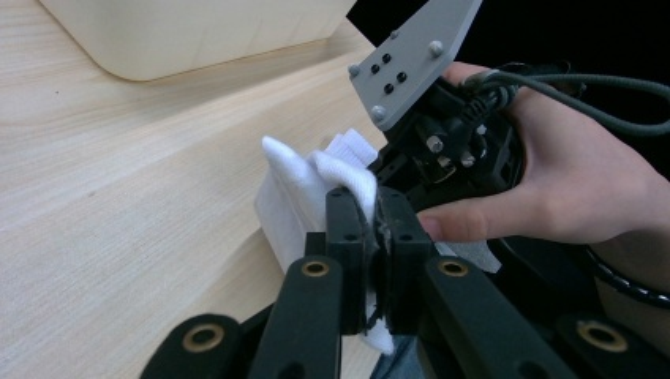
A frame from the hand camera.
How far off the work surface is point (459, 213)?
111 mm.

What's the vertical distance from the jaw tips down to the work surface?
120 mm.

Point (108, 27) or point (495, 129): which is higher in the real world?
Point (495, 129).

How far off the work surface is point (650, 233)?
153 mm.

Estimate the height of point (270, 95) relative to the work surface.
0 mm.

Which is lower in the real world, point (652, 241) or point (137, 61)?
Point (137, 61).

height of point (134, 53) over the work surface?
28 mm.

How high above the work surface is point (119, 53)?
23 mm.

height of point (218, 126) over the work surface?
0 mm.

